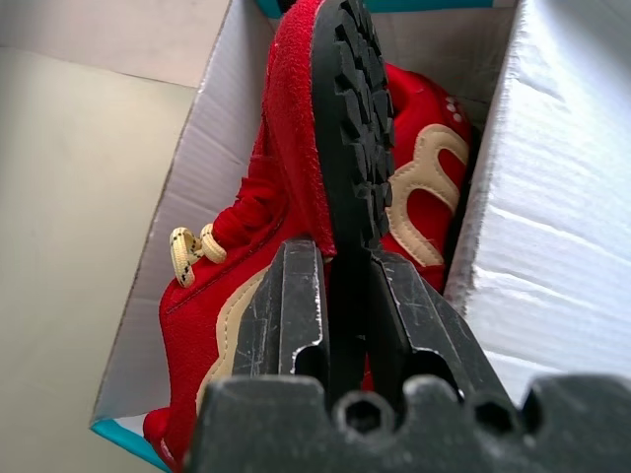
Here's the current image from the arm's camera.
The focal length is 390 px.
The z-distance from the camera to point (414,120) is 0.152 m.
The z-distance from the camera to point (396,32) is 0.194 m.
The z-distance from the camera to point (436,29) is 0.185 m.
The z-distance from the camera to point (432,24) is 0.186 m.
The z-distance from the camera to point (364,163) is 0.095 m.
